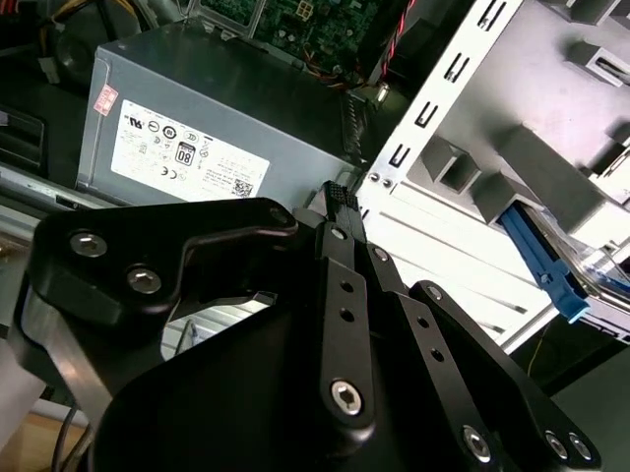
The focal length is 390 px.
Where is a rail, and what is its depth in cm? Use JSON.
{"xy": [547, 259], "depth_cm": 28.6}
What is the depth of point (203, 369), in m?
0.067
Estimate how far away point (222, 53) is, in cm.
25.1
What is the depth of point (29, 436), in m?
0.830
